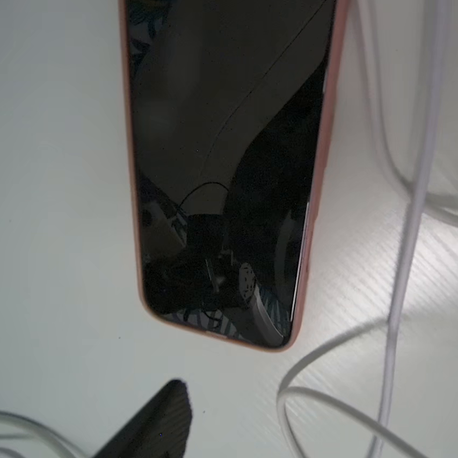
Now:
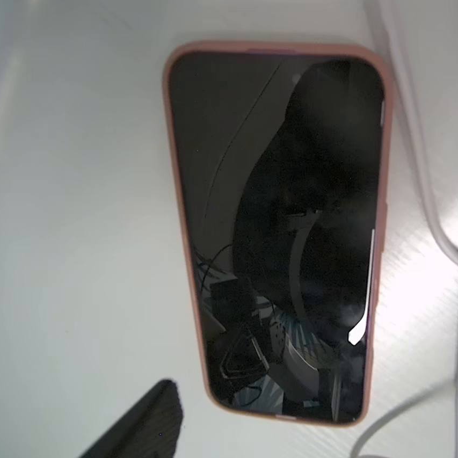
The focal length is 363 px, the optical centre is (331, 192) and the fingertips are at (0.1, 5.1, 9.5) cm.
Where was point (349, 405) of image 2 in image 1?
[279, 330]
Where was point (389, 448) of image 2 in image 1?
[318, 381]
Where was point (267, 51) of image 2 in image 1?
out of view
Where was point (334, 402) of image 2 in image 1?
[265, 327]
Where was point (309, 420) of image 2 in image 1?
[239, 340]
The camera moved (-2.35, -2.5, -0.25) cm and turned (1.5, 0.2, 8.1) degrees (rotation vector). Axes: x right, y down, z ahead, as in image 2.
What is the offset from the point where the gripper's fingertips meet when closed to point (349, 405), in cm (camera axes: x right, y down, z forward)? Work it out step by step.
Match in image 1: (279, 330)
Lens distortion: small, but non-square pixels can throw off triangulation
Depth ≈ 16.3 cm
Right of the camera ≈ 0.8 cm
Down from the camera ≈ 9.0 cm
Offset = (right, down, depth) − fingertips = (0.8, 9.0, 16.3) − (0.1, 5.1, 9.5) = (0.7, 3.9, 6.8) cm
Is that point where the fingertips would close? no
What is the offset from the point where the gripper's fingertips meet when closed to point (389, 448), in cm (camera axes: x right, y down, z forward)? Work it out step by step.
Match in image 1: (318, 381)
Lens distortion: small, but non-square pixels can throw off triangulation
Depth ≈ 18.0 cm
Right of the camera ≈ 2.9 cm
Down from the camera ≈ 11.9 cm
Offset = (right, down, depth) − fingertips = (2.9, 11.9, 18.0) − (0.1, 5.1, 9.5) = (2.8, 6.8, 8.5) cm
Is that point where the fingertips would close? no
